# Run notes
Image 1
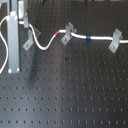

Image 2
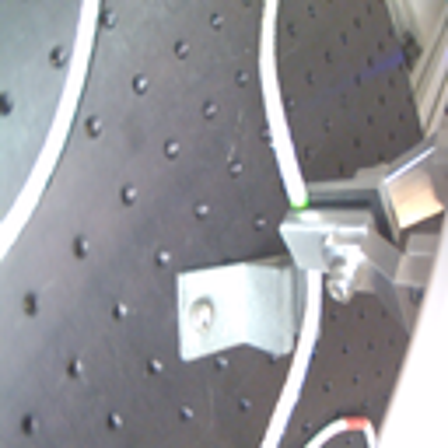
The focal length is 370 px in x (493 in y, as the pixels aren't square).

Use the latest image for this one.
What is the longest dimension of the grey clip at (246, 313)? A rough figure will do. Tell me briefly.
I make the grey clip at (246, 313) about 0.05 metres.
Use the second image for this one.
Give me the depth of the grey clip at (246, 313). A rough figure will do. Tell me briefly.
0.17 metres.
